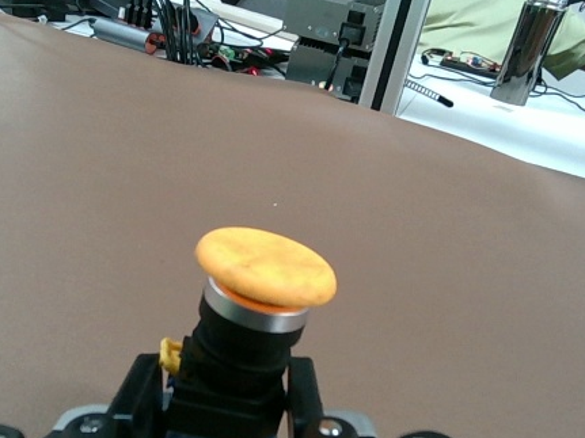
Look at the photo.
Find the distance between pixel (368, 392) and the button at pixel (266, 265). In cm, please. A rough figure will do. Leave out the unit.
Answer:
11
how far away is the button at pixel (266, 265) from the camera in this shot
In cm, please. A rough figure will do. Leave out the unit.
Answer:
13
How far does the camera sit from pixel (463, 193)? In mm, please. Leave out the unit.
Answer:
447
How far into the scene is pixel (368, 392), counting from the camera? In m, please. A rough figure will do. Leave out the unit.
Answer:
0.22
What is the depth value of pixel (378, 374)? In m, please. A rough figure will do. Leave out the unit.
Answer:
0.23
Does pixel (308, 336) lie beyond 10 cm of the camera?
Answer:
yep
